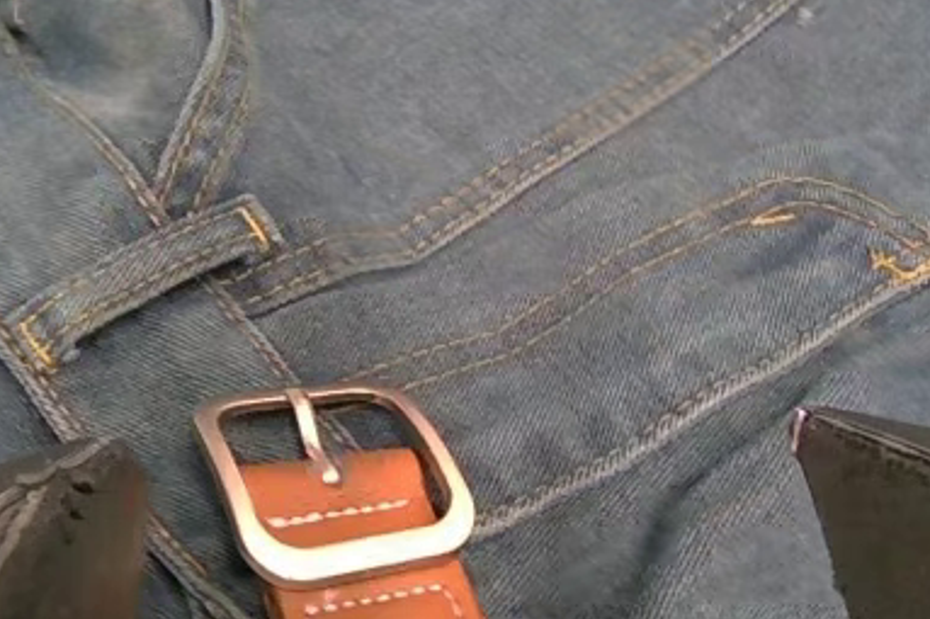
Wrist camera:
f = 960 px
Query: Of two statements, 'the denim shorts at column 625, row 144 is left of the centre' and 'the denim shorts at column 625, row 144 is right of the centre', which is true, the second or the first?
Result: the second
Query: Is a rightward sweep from the image centre the one that risks meeting the denim shorts at column 625, row 144?
Result: yes
Query: If you swept your gaze across the photo from one side edge to the other, which edge, right or left, should you start from to reach the buckle as late as possible?
Result: right
Query: Rotate the picture 90 degrees anticlockwise: which edge, top or bottom, is the buckle now closer to?
Result: bottom
